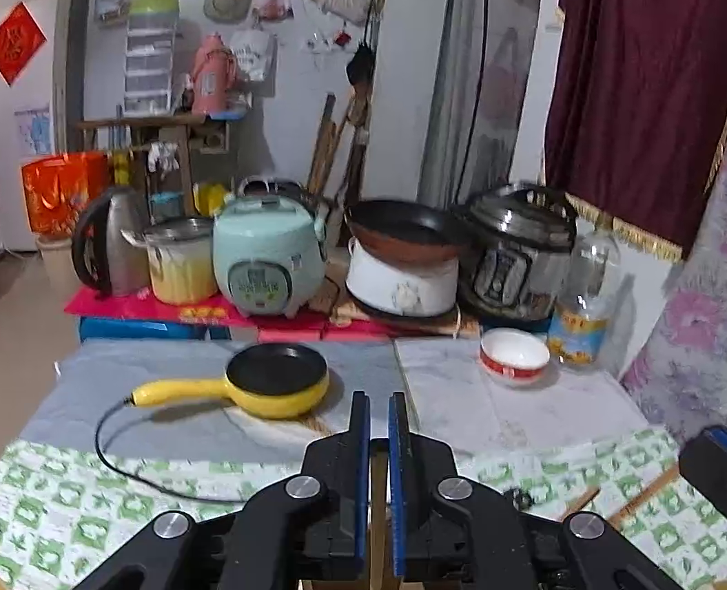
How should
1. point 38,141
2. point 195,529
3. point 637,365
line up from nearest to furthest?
point 195,529 → point 637,365 → point 38,141

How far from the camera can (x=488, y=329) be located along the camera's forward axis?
2.778 ft

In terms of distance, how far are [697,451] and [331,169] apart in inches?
88.97

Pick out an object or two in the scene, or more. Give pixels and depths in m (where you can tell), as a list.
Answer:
- yellow electric pan (278, 381): 0.576 m
- plastic bottle (584, 299): 0.686 m
- green-checked cloth (67, 519): 0.333 m
- white bowl (515, 357): 0.660 m
- thin wooden utensil (377, 519)

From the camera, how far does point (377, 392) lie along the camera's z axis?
0.644 metres

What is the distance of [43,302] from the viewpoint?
1.510 metres

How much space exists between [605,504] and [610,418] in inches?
7.84

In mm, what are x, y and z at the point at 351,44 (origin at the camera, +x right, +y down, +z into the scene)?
(-75, -1312, 1944)

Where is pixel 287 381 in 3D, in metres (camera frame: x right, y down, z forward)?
(-0.106, 0.121, 0.578)

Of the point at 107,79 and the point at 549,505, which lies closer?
the point at 549,505

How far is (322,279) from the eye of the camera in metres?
0.829

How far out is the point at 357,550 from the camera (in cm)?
6.5

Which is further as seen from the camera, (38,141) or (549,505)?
(38,141)

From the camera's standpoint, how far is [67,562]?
0.284 m

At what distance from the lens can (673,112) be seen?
549mm

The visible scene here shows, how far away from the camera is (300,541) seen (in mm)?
69

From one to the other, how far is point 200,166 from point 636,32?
1.855m

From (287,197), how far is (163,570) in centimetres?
78.4
